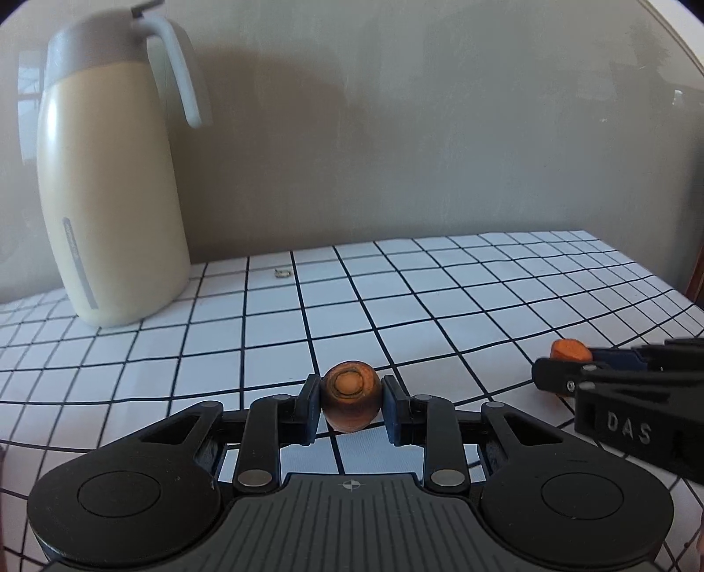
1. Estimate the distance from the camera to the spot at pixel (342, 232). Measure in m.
Roughly 0.385 m.
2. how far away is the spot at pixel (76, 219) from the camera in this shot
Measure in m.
Roughly 0.177 m.
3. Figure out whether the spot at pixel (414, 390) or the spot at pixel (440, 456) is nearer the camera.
The spot at pixel (440, 456).
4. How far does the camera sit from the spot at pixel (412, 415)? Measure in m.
Roughly 0.105 m.
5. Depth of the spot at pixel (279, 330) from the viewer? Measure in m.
Roughly 0.239 m.
